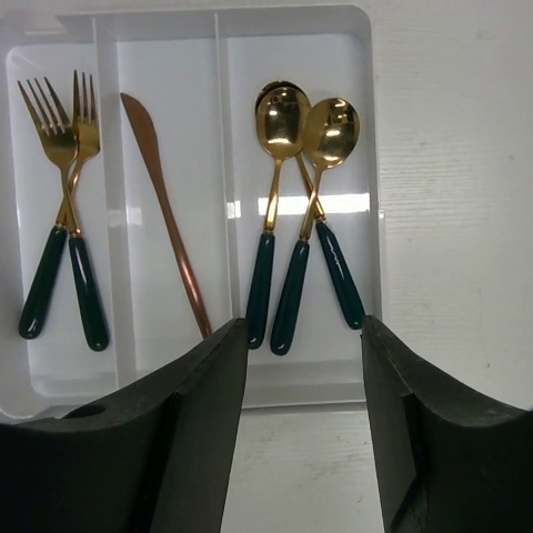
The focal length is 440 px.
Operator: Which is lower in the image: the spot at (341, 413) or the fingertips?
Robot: the spot at (341, 413)
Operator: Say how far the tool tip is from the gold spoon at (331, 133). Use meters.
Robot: 0.180 meters
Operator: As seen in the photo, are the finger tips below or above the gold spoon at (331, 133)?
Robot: below
